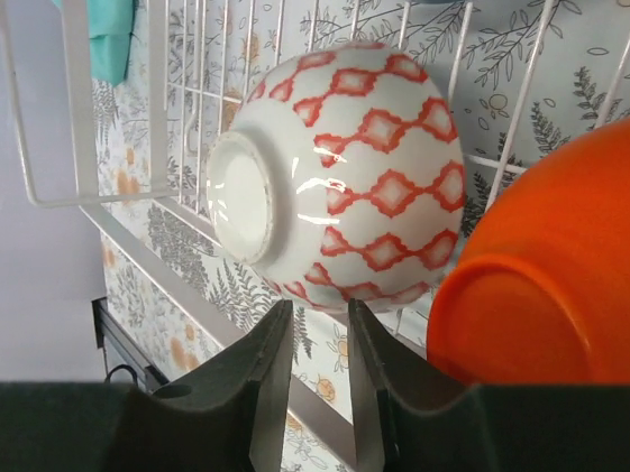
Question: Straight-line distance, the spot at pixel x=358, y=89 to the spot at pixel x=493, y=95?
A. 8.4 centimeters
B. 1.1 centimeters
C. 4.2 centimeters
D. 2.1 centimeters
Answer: A.

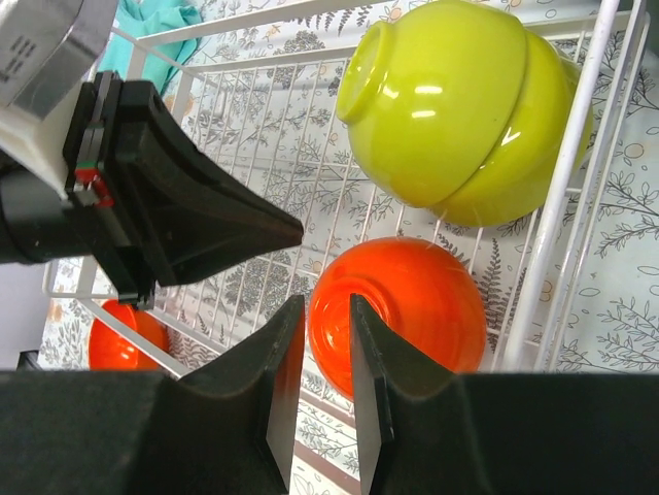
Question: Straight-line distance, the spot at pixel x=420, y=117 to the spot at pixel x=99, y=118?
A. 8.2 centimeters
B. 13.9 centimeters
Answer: B.

